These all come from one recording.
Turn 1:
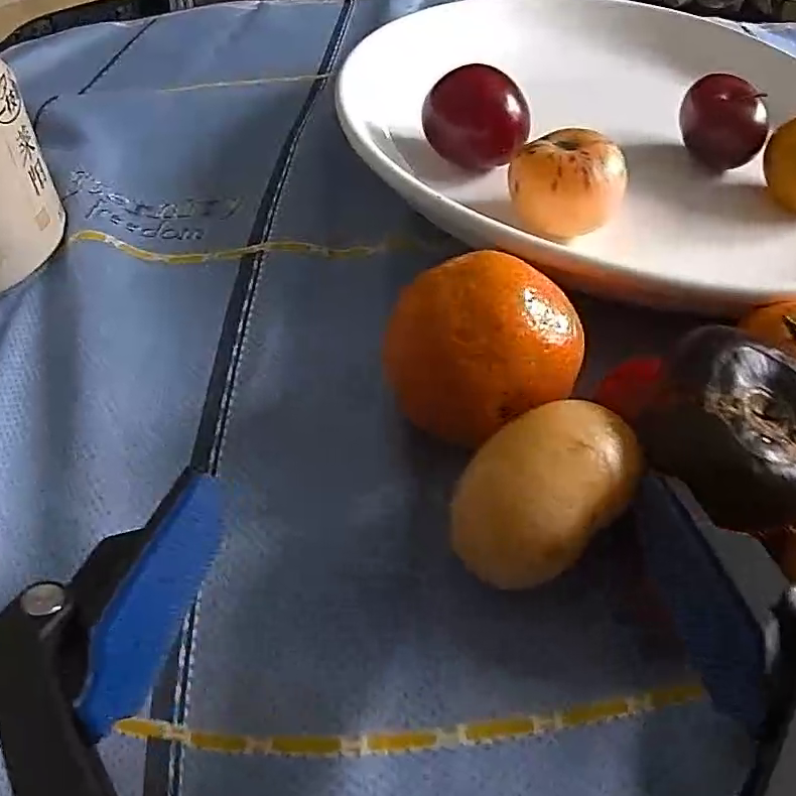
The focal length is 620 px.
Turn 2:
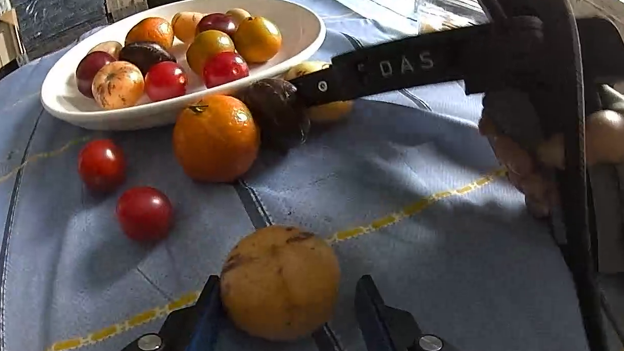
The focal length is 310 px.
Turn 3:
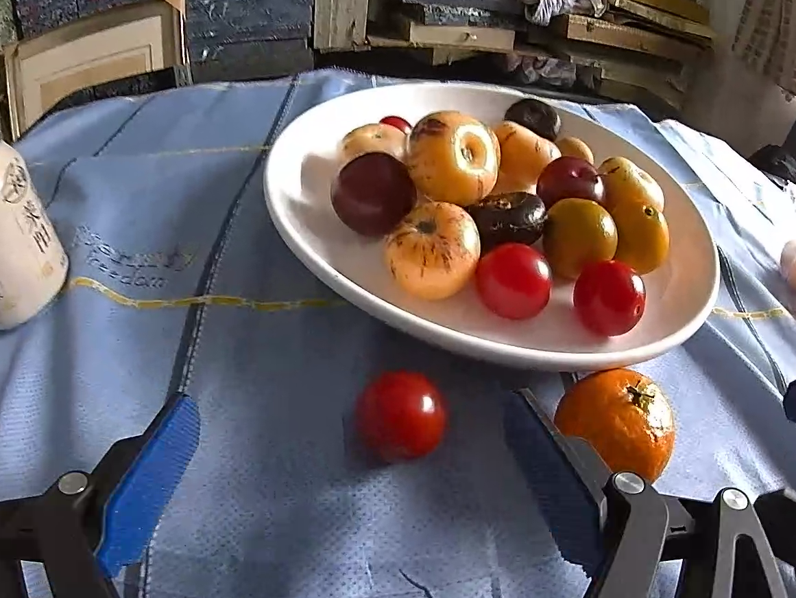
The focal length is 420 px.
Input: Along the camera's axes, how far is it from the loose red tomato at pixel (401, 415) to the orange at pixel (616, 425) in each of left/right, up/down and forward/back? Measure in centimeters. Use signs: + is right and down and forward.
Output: +6.4, +0.3, -1.8
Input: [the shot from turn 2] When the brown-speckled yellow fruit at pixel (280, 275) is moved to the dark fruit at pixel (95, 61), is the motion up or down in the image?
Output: up
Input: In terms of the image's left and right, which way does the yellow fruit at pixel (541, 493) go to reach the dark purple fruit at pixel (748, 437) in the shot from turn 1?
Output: right
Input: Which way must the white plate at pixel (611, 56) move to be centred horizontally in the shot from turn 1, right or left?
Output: left
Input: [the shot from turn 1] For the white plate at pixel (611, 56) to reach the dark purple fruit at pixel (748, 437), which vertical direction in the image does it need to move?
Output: down
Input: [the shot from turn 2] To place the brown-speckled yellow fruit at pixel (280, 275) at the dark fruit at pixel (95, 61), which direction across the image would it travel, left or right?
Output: left
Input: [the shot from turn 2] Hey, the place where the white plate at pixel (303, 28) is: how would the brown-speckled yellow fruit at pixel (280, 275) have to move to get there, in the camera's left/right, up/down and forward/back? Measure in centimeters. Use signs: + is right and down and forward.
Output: +1.4, -18.1, +15.3
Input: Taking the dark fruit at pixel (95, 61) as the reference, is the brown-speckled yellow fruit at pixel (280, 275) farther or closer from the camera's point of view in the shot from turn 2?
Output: closer
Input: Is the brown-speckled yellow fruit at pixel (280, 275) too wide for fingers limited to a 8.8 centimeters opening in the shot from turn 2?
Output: No
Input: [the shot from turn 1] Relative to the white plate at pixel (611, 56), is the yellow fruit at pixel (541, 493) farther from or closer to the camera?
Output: closer
